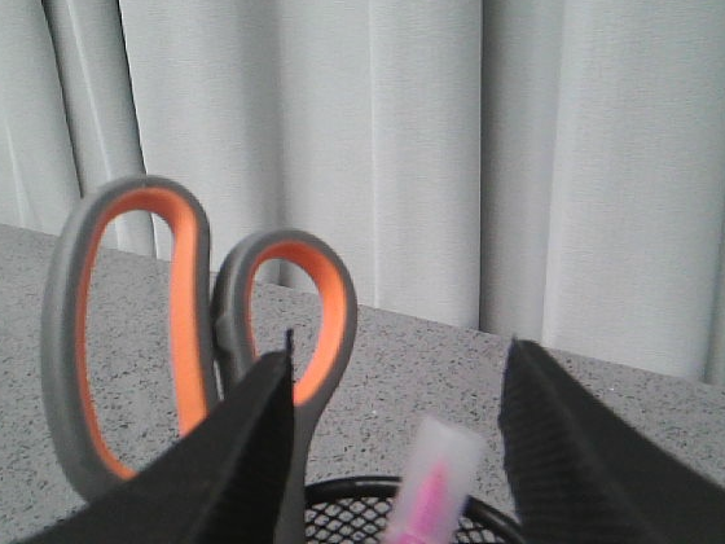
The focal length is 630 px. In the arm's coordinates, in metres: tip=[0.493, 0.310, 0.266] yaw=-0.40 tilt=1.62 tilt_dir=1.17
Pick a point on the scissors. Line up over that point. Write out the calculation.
Scissors: at (210, 336)
Where the gripper would land: (410, 543)
Offset right in the picture ~ -0.042 m
Offset up in the picture ~ 0.023 m
Picture right, in the arm's axes = (cos(yaw), sin(yaw)) = (cos(-0.40), sin(-0.40)) = (0.921, -0.389)
Picture up, in the arm's axes = (-sin(yaw), cos(yaw)) = (0.389, 0.921)
Move = offset right * picture right + offset up * picture up = -0.042 * (0.921, -0.389) + 0.023 * (0.389, 0.921) = (-0.030, 0.038) m
Goal = tip + move = (0.493, 0.310) + (-0.030, 0.038) = (0.463, 0.348) m
Length of the move = sqrt((-0.030)**2 + 0.038**2) = 0.048 m
Lined up before the move (within 0.02 m)? 0.048 >= 0.02, so no
